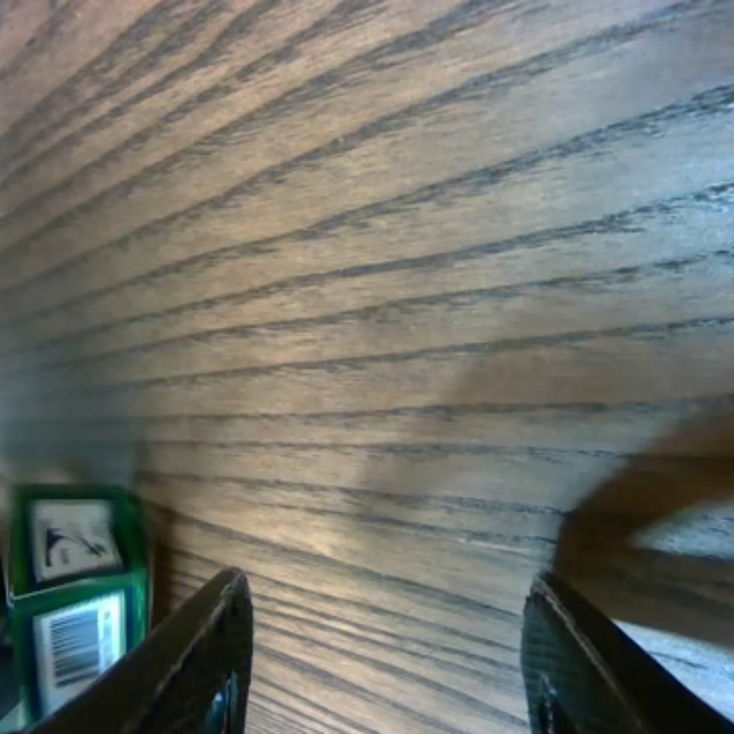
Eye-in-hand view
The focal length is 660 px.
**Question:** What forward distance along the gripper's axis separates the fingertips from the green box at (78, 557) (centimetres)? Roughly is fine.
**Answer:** To be level with the green box at (78, 557), the gripper must still advance 5 centimetres.

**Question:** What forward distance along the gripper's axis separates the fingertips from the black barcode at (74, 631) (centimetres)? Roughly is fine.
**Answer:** To be level with the black barcode at (74, 631), the gripper must still advance 4 centimetres.

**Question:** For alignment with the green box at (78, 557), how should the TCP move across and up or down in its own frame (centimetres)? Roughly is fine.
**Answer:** The in-plane displacement from the gripper axis to the green box at (78, 557) amounts to 7 centimetres to the left and 3 centimetres down.

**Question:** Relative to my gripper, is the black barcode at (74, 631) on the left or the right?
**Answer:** For alignment with the black barcode at (74, 631), the direction of travel is left.

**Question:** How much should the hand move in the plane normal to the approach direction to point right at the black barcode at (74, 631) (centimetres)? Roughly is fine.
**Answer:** The in-plane displacement from the gripper axis to the black barcode at (74, 631) amounts to 7 centimetres to the left and 5 centimetres down.

